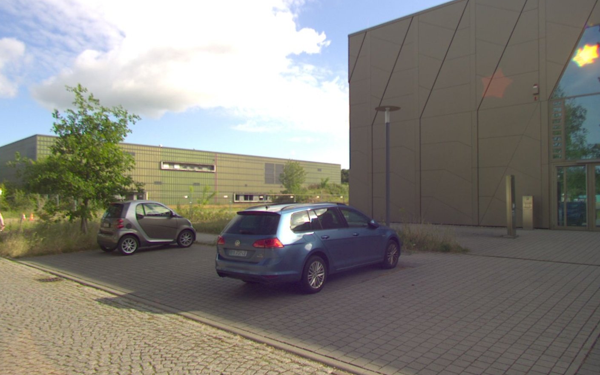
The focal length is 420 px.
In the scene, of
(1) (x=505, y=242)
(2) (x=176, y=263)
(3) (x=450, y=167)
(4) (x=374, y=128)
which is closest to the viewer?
(2) (x=176, y=263)

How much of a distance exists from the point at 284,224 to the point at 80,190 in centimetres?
1032

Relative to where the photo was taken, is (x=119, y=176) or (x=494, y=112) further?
(x=494, y=112)

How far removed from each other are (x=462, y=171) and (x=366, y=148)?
17.4 ft

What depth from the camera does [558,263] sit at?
890cm

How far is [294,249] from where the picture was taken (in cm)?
683

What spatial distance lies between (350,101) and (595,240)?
1350cm

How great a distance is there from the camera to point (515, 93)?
16919 millimetres

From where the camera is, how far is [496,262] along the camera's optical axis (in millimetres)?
9256

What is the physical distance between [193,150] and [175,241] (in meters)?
66.3

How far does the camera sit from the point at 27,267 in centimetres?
1072

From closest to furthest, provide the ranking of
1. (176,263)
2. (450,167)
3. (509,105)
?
(176,263), (509,105), (450,167)

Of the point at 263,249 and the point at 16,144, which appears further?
the point at 16,144

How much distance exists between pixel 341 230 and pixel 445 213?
12.6 meters

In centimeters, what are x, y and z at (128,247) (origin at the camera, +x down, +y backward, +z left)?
(170, -1247, 492)

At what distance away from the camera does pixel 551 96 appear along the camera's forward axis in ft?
52.3

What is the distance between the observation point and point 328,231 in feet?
24.4

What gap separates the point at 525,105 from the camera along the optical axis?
54.6 feet

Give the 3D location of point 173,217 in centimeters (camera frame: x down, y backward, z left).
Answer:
(91, -1346, 395)

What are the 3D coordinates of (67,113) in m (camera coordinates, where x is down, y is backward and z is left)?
(-2.62, -15.87, 8.45)

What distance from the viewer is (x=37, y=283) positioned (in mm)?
8388

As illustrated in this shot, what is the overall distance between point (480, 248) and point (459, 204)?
280 inches

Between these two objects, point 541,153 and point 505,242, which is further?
point 541,153
